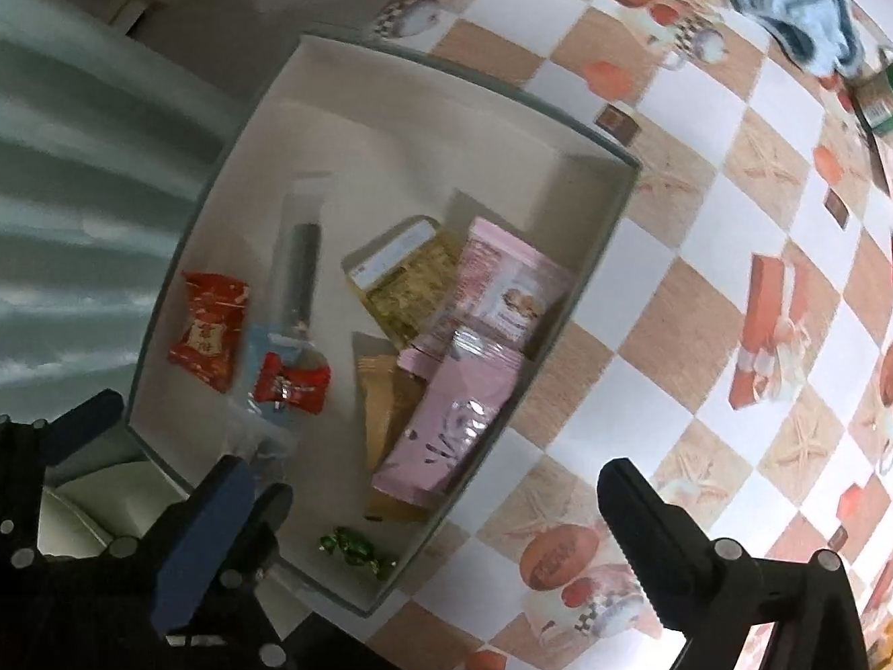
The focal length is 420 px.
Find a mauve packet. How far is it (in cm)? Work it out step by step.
Position in the image: (474, 380)
Opposite edges: (419, 404), (478, 437)
Size in pixels = √((478 − 419)² + (437 − 404)²) = 68 px
Actual size ≈ 3.3 cm
Distance = focal length × actual size / size in pixels = 420 × 3.3 / 68 = 20.4 cm
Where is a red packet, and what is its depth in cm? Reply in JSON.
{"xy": [205, 349], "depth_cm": 23.5}
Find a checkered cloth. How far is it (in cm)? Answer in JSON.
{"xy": [545, 9], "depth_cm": 20.9}
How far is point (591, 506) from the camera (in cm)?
21.7
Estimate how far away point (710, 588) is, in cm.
5.6
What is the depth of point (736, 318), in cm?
19.6
